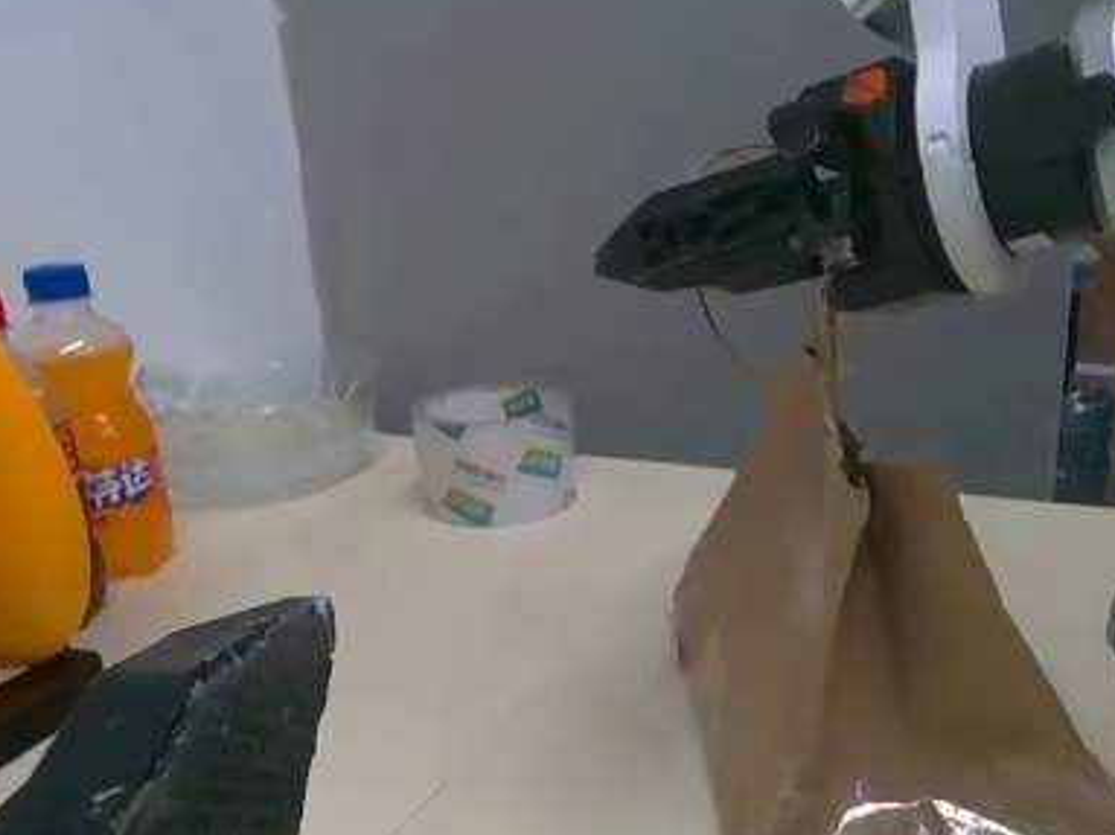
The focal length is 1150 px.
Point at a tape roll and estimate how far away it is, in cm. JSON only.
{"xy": [493, 440], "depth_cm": 60.9}
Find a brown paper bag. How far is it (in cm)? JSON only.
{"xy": [892, 746], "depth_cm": 32.8}
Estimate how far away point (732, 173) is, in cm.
28.9
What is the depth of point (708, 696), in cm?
41.1
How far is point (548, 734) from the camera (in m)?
0.423
